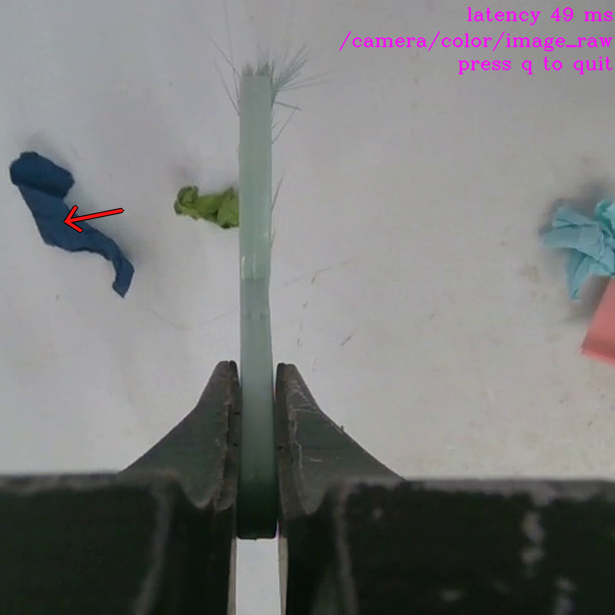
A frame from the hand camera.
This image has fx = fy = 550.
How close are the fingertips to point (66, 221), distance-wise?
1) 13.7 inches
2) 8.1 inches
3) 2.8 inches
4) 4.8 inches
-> 1) 13.7 inches
